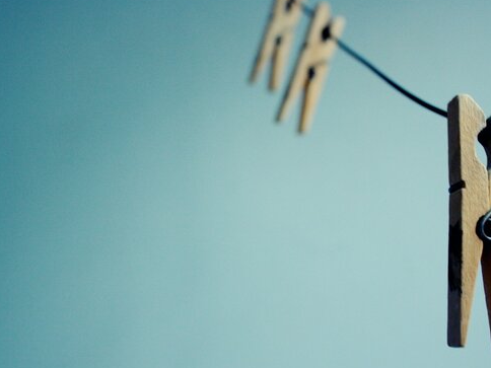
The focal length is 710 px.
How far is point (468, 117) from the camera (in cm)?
21.3
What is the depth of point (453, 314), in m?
0.205
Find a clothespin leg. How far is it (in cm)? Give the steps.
Location: (464, 213)
Edge pixels: (460, 345), (466, 95)
Apparent size = sqrt((466 - 460)**2 + (345 - 95)**2) = 250 px
True size ~ 7.3 cm
Distance = focal length * true size / apparent size = 710 * 7.3 / 250 = 20.7 cm
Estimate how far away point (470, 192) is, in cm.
20.8
